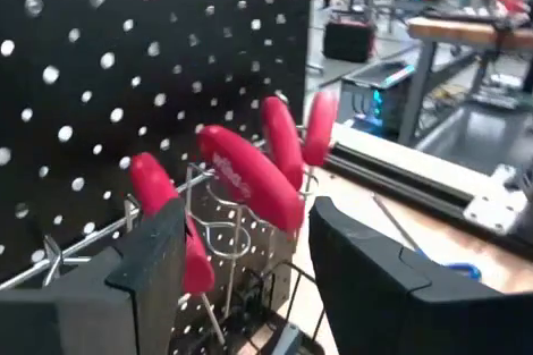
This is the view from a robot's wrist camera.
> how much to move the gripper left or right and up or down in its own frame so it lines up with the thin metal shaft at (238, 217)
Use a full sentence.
The in-plane displacement from the gripper axis to the thin metal shaft at (238, 217) amounts to 0.5 cm right and 7.3 cm down.
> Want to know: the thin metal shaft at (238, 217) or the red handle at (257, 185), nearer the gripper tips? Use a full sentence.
When the thin metal shaft at (238, 217) and the red handle at (257, 185) are compared by distance to the fingertips, the closer is the red handle.
